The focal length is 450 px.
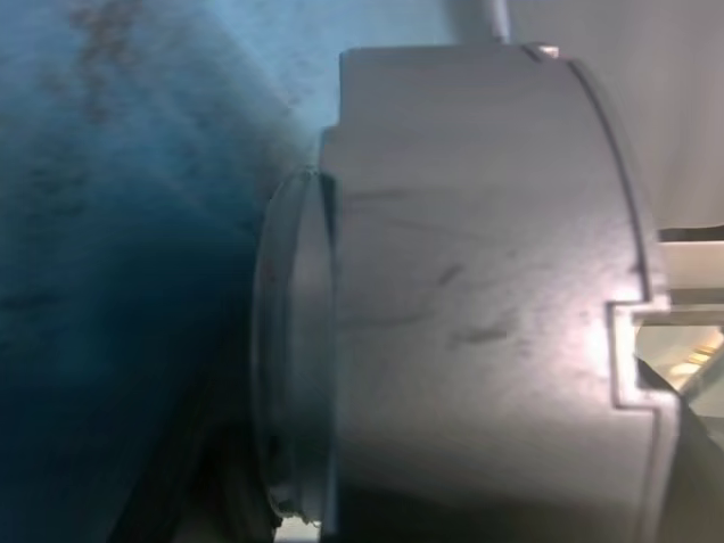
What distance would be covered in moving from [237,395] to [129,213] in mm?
34

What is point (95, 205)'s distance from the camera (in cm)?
6.7

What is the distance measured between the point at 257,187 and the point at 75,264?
0.150 ft

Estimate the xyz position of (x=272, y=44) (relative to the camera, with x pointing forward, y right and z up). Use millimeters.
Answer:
(112, -22, 57)

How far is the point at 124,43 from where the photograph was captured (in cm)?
7.3

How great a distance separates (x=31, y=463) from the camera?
0.185 ft

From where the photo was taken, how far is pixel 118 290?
69mm

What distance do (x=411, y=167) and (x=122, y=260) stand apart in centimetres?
4.7

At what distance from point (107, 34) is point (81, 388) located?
55 millimetres

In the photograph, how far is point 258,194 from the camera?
10.2 cm

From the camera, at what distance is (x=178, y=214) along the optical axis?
80 millimetres

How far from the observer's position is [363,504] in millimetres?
55

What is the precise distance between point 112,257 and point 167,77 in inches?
1.40

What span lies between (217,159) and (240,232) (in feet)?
0.05

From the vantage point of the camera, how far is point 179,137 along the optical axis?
0.270 feet

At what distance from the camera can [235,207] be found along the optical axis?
0.310 feet

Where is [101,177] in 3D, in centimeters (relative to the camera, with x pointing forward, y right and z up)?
(6.8, -4.0, 1.4)

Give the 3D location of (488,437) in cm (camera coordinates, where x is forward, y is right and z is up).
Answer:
(5.2, 1.5, -1.9)
